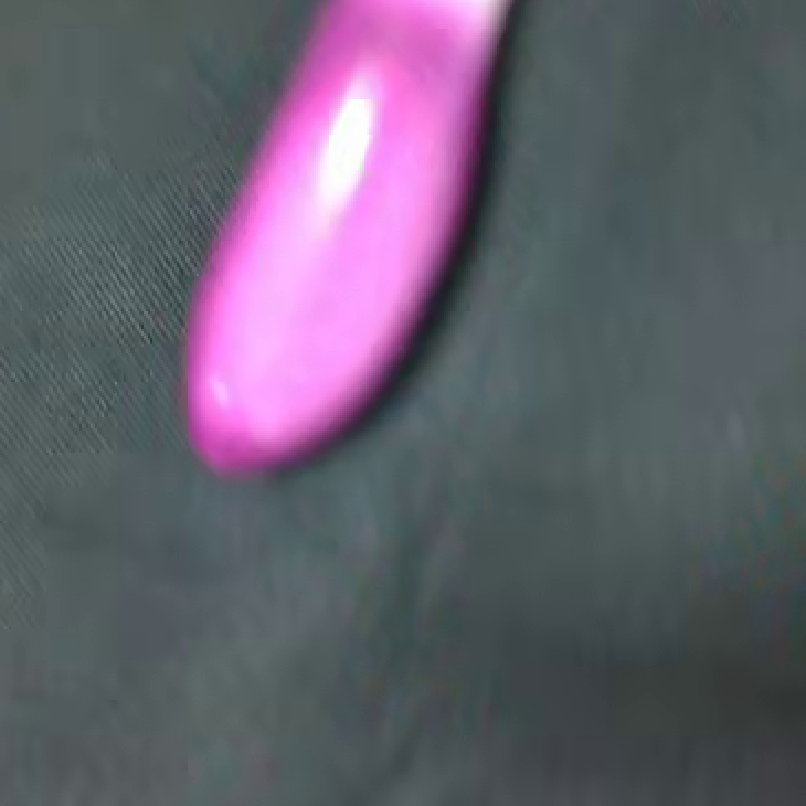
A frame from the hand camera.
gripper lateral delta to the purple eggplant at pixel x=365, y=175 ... right: 11 millimetres
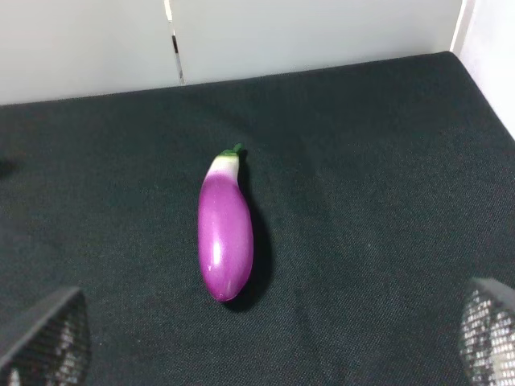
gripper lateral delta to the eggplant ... left: 23 millimetres
